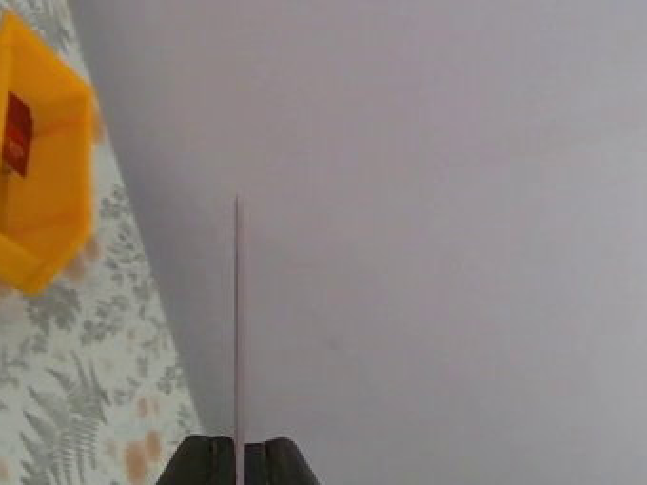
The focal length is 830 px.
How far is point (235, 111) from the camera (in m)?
0.915
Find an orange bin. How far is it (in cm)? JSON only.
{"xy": [39, 177], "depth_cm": 67.3}
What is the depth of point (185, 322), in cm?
96.6
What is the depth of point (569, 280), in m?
0.830
